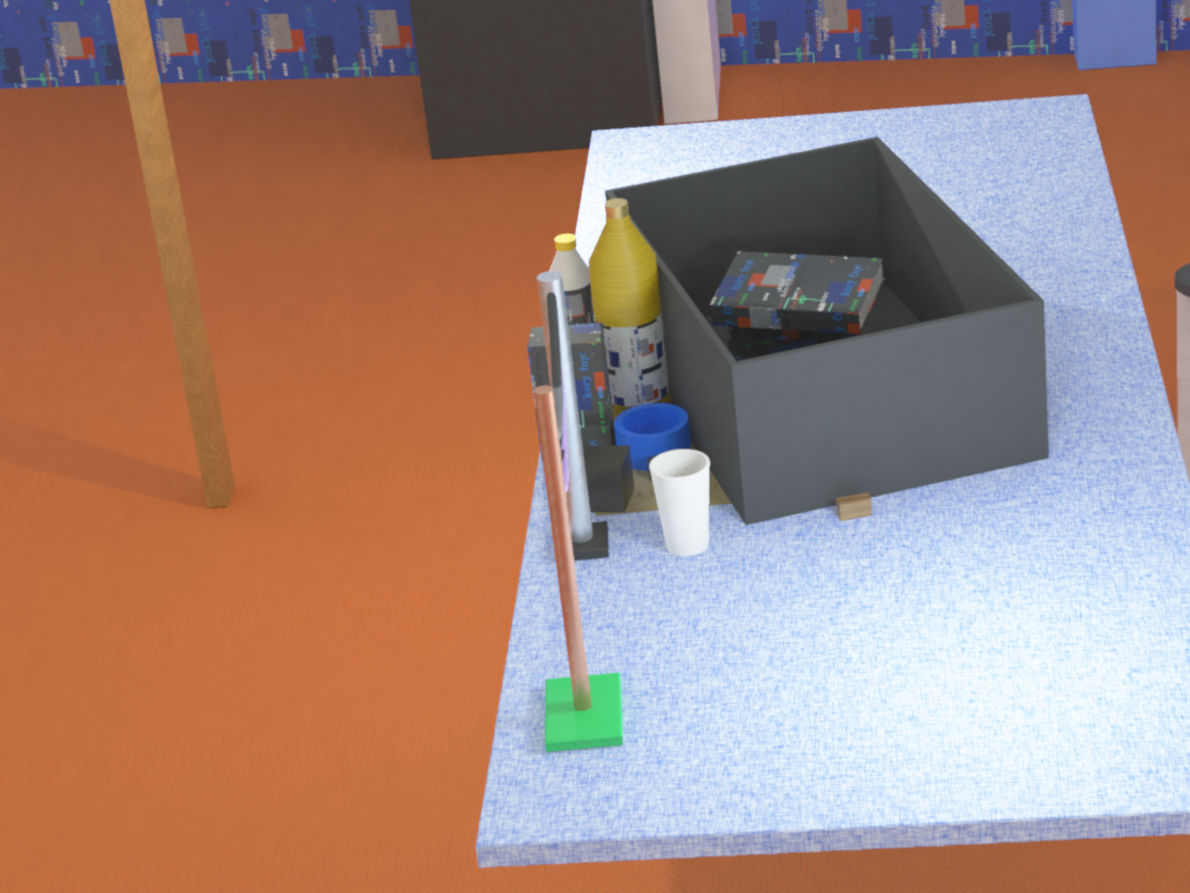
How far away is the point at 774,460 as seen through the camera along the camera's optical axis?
3407 millimetres

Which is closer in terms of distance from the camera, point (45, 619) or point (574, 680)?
point (574, 680)

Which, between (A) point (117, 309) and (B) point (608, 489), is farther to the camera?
(A) point (117, 309)

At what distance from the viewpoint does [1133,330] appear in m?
3.796

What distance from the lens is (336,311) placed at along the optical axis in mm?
5754

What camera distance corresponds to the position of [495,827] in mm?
2930

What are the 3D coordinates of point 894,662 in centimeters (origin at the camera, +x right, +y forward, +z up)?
(33.7, 313.0, -24.2)

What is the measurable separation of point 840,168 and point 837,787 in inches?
49.09

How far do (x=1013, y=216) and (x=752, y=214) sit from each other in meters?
0.479

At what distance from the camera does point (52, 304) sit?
5936 millimetres

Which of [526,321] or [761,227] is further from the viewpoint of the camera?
[526,321]

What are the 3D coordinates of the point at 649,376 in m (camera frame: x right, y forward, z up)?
(0.071, 3.648, 0.091)

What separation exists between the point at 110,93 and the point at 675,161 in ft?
9.630

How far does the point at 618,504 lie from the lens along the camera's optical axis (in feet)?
11.455

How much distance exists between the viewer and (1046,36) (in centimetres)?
660.8

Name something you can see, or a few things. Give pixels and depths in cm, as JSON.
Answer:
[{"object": "book", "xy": [797, 292], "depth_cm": 370.2}, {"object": "bottle", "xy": [629, 312], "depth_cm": 359.9}]

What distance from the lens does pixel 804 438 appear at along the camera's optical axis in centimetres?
340.3

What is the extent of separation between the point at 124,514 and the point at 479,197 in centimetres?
145.9
